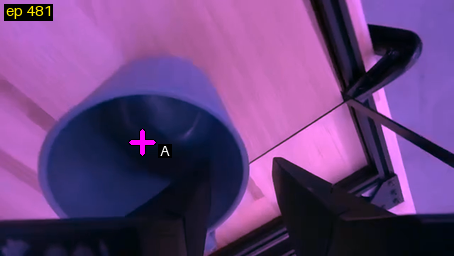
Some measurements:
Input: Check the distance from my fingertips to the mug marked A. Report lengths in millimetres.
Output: It measures 97 mm.
